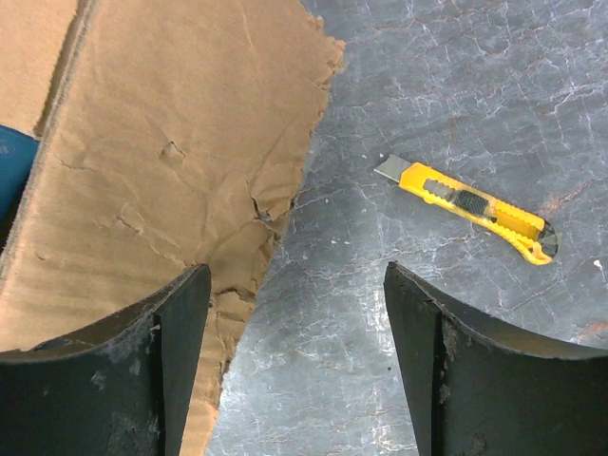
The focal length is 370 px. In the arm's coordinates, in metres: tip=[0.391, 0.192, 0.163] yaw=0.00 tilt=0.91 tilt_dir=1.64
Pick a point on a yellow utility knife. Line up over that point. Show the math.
Yellow utility knife: at (528, 232)
Going straight down, the gripper lands at: (313, 256)
Gap right in the image ≈ 0.162 m
Gap up in the image ≈ 0.017 m
Image right, in the arm's axes = (cos(yaw), sin(yaw)) = (cos(0.00), sin(0.00)) = (1.000, 0.000)
Image up, in the arm's axes = (-sin(yaw), cos(yaw)) = (0.000, 1.000)
Move = gap right · image right + gap up · image up = 0.162 · (1.000, 0.000) + 0.017 · (0.000, 1.000) = (0.162, 0.017) m
New position = tip + move = (0.391, 0.192) + (0.162, 0.017) = (0.553, 0.209) m
Distance to move = √(0.162² + 0.017²) = 0.163 m
Lined up before moving (within 0.02 m)? 0.163 ≥ 0.02, so no
